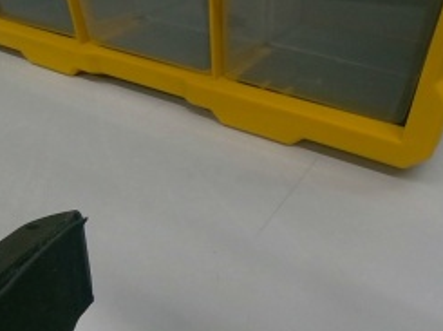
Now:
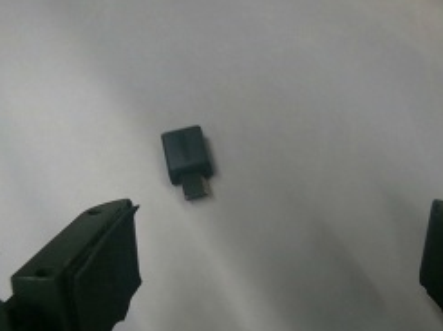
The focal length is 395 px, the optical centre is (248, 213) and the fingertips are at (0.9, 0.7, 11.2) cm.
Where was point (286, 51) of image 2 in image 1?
[9, 130]
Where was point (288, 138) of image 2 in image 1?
[7, 169]
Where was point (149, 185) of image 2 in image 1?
out of view
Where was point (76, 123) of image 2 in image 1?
out of view
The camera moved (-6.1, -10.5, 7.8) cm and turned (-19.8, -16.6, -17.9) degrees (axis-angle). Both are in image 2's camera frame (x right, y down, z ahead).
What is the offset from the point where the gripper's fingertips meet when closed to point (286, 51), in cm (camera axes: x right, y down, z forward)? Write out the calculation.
In image 1: (9, 130)
Lens distortion: small
With the camera's turn undone = (9, 130) rotated by (19.8, 16.6, 17.9) degrees = (177, -68)
Shift in y = -68 - 51 = -119 px
Pixels from centre = -68 - 213 = -281 px
Depth = (focal length · move down - pixels from centre · move ahead) / shift = (395 · (-10.5) - (-281) · 7.8) / (-119) = (-4147.5 - (-2191.8)) / (-119) = -1955.7 / (-119) = 16.4 cm
Right of the camera = (x - centre x) · depth / focal length = (286 - 248) · 16.4 / 395 = 1.6 cm
Down from the camera = (y - centre y) · depth / focal length = (51 - 213) · 16.4 / 395 = -6.7 cm
Offset = (right, down, depth) - fingertips = (1.6, -6.7, 16.4) - (0.9, 0.7, 11.2) = (0.7, -7.4, 5.2) cm
Between the fingers? no
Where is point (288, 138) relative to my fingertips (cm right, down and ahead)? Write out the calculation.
In image 1: (7, 169)
Lens distortion: small
With the camera's turn undone = (7, 169) rotated by (19.8, 16.6, 17.9) degrees = (168, -23)
Shift in y = -23 - 138 = -161 px
Pixels from centre = -23 - 213 = -236 px
Depth = (focal length · move down - pixels from centre · move ahead) / shift = (395 · (-10.5) - (-236) · 7.8) / (-161) = (-4147.5 - (-1840.8)) / (-161) = -2306.7 / (-161) = 14.3 cm
Right of the camera = (x - centre x) · depth / focal length = (288 - 248) · 14.3 / 395 = 1.4 cm
Down from the camera = (y - centre y) · depth / focal length = (138 - 213) · 14.3 / 395 = -2.7 cm
Offset = (right, down, depth) - fingertips = (1.4, -2.7, 14.3) - (0.9, 0.7, 11.2) = (0.5, -3.4, 3.1) cm
Between the fingers? no
